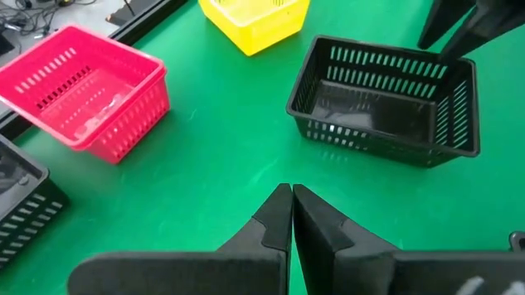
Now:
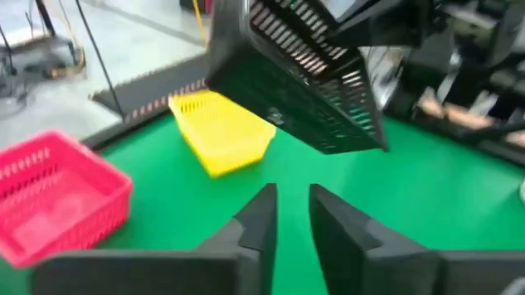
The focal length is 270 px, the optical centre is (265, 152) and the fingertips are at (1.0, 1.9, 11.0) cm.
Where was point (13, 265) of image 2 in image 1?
[70, 147]
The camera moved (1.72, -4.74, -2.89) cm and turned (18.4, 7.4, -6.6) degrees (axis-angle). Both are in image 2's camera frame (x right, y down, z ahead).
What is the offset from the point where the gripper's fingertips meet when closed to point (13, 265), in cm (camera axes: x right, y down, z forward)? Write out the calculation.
Match in image 1: (70, 147)
Lens distortion: small
Corrected for the turn = (70, 147) rotated by (-18.4, -7.4, 6.6) degrees = (-1, 212)
Disparity in y = 212 − 265 = -53 px
Pixels from centre = 212 − 152 = 60 px
Depth = (focal length × move down − pixels from centre × move ahead) / disparity = (270 × (-4.74) − 60 × (-2.89)) / (-53) = (-1279.8 − (-173.4)) / (-53) = -1106.4 / (-53) = 20.9 cm
Right of the camera ≈ -19.8 cm
Down from the camera ≈ 8.9 cm
Offset = (right, down, depth) − fingertips = (-19.8, 8.9, 20.9) − (1.0, 1.9, 11.0) = (-20.8, 7.0, 9.9) cm
Between the fingers? no
